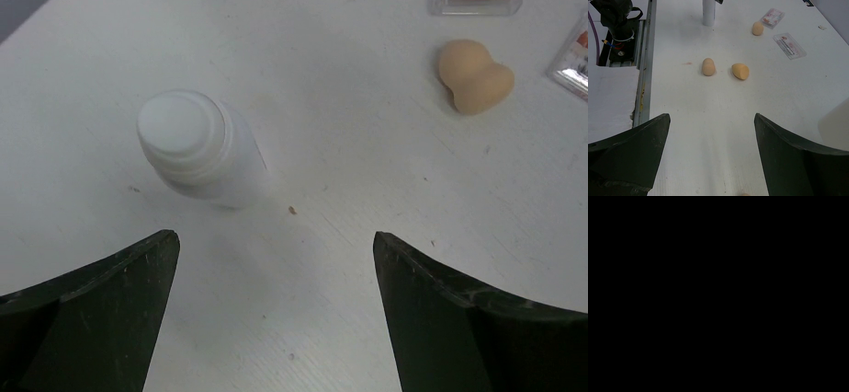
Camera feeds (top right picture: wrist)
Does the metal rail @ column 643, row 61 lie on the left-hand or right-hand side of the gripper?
left
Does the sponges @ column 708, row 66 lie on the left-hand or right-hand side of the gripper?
left
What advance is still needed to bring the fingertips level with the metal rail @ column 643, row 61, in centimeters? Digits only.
32.3
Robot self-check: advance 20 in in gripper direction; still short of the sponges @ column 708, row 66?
No.
